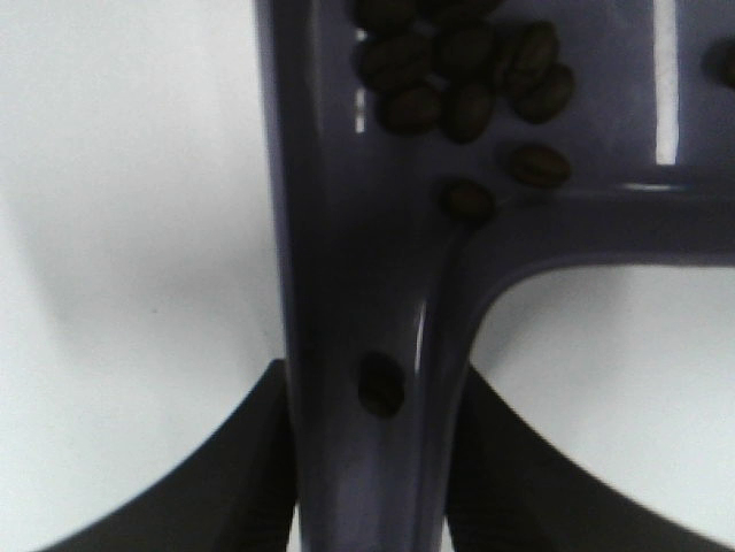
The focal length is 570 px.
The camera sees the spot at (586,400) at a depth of 5 inches.
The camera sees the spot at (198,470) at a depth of 3 inches.
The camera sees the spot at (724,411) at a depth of 5 inches.
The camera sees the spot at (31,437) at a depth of 6 inches.
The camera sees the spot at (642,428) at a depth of 6 inches.
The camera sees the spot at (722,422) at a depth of 5 inches.
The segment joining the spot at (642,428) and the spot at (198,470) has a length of 4 inches.
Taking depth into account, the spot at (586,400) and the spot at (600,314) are 1 inch apart.
